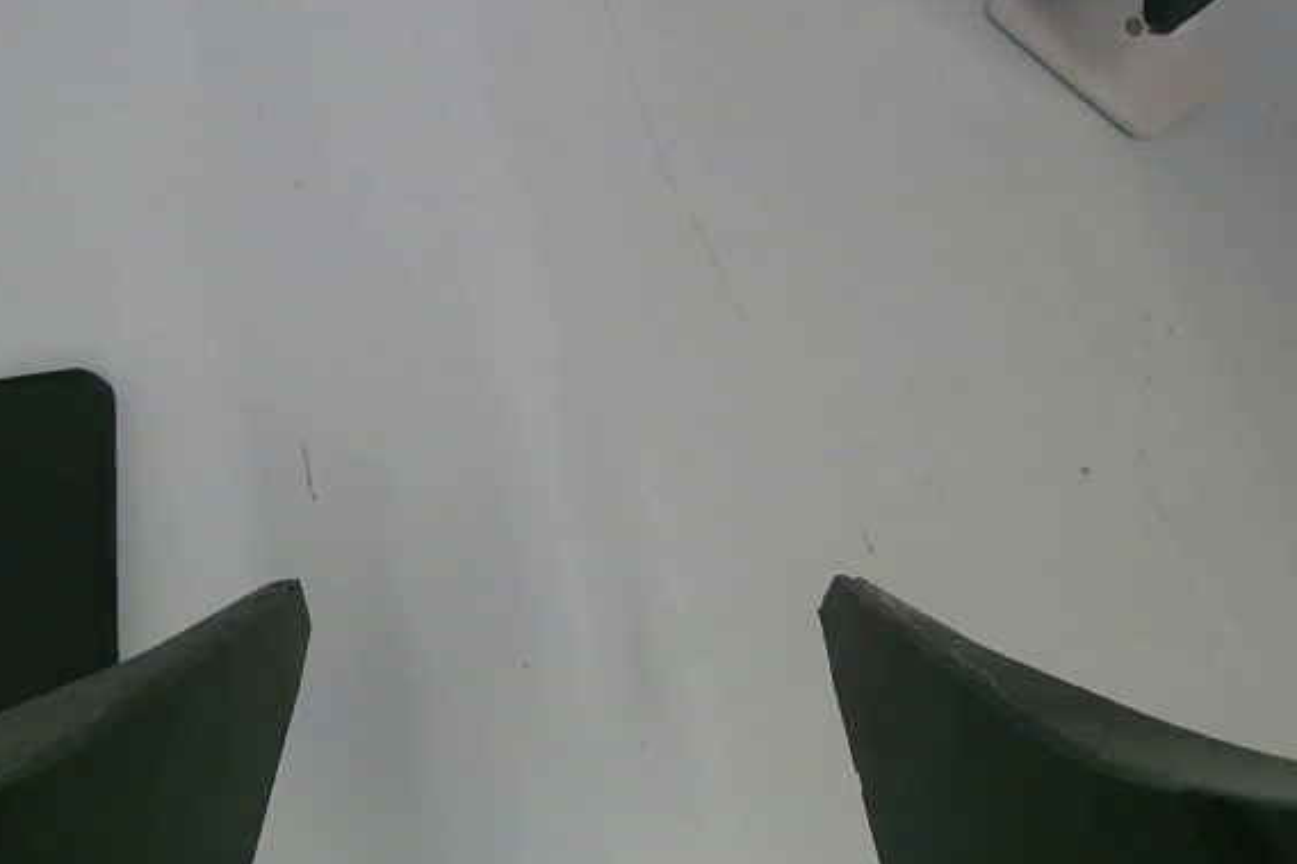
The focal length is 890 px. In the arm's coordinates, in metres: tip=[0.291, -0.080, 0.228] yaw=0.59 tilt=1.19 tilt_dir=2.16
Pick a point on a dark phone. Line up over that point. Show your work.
Dark phone: at (17, 552)
Where the gripper would land: (571, 687)
Error right in the image ≈ -0.228 m
Error up in the image ≈ 0.054 m
Image right, in the arm's axes = (cos(yaw), sin(yaw)) = (cos(0.59), sin(0.59)) = (0.831, 0.556)
Image up, in the arm's axes = (-sin(yaw), cos(yaw)) = (-0.556, 0.831)
Move = error right × image right + error up × image up = -0.228 × (0.831, 0.556) + 0.054 × (-0.556, 0.831) = (-0.219, -0.082) m
New position = tip + move = (0.291, -0.080) + (-0.219, -0.082) = (0.072, -0.162) m
Length of the move = √((-0.219)² + (-0.082)²) = 0.234 m
Lined up before moving (within 0.02 m)? 0.234 ≥ 0.02, so no
